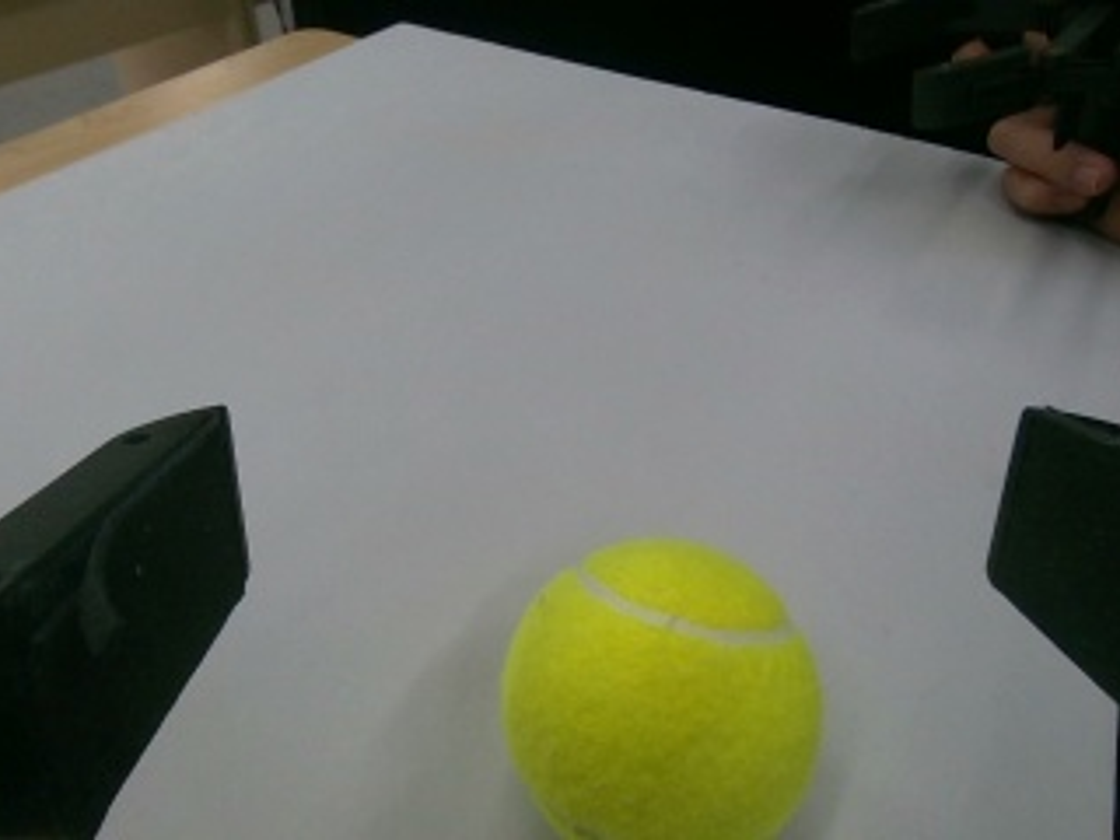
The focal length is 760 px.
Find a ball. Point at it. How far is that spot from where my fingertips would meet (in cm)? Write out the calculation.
Where the fingertips would meet: at (600, 470), depth ≈ 11.4 cm
Ball: at (663, 687), depth ≈ 13.8 cm
Ahead = object depth − fingertip depth = 13.8 − 11.4 = 2.4 cm
Right of the fingertips ≈ 1.4 cm
Down from the fingertips ≈ 4.1 cm
Straight-line distance = √(ahead² + right² + down²) = √(2.4² + 1.4² + 4.1²) = 5.0 cm
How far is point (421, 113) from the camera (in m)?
0.46
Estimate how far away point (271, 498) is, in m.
0.25
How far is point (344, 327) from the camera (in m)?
0.31
